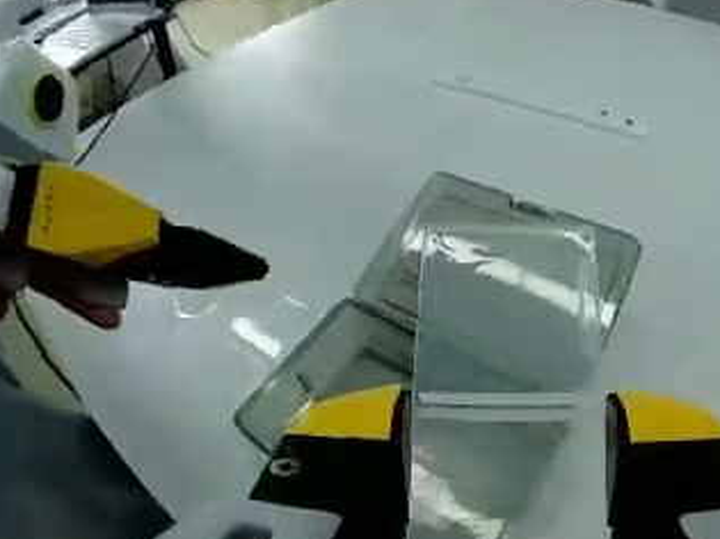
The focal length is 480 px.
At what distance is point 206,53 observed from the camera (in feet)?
9.491

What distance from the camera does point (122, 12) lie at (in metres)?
0.771

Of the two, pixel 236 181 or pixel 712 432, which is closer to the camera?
pixel 712 432

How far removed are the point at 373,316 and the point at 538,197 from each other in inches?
8.68

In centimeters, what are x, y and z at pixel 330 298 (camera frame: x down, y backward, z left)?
(2.3, -38.9, 2.4)

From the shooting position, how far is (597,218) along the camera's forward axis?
1.314ft

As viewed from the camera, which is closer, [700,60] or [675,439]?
[675,439]

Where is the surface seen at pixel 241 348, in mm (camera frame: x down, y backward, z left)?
(63, -367, 95)

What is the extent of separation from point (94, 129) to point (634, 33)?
979 millimetres

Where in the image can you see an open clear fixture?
(478,309)

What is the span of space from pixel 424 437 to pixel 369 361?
70 mm

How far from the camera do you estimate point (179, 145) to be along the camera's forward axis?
60.2 cm

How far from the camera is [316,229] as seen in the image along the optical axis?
1.470 ft

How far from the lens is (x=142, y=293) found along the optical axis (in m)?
0.421

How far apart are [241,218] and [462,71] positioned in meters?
0.394

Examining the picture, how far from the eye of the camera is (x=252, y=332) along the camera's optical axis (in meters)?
0.377

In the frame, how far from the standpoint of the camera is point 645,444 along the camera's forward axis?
0.254 ft

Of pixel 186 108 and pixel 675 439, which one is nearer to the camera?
pixel 675 439
